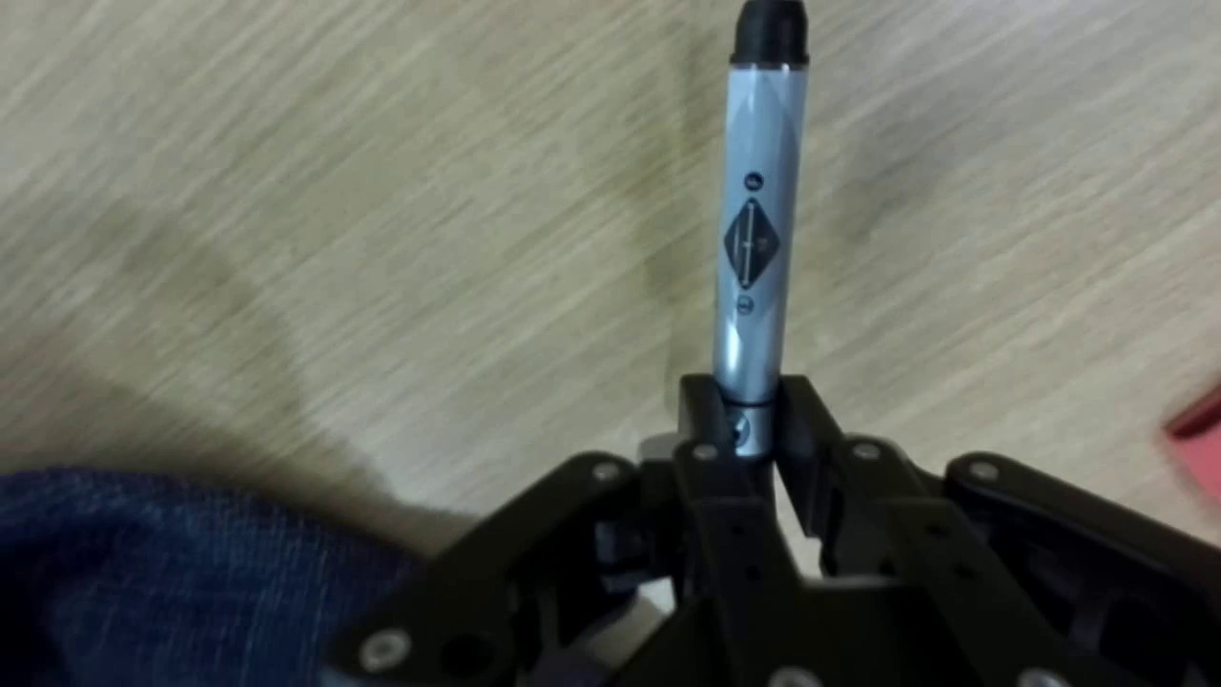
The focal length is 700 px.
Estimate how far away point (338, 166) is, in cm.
18.7
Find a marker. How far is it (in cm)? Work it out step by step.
Location: (757, 144)
Endpoints: (720, 225), (793, 231)
Size in the image = √((793 - 720)² + (231 - 225)²) = 73 px
Physical size ≈ 1.5 cm
Depth = focal length × physical size / size in the image = 700 × 1.5 / 73 = 14.4 cm
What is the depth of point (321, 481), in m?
0.22
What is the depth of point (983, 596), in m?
0.08
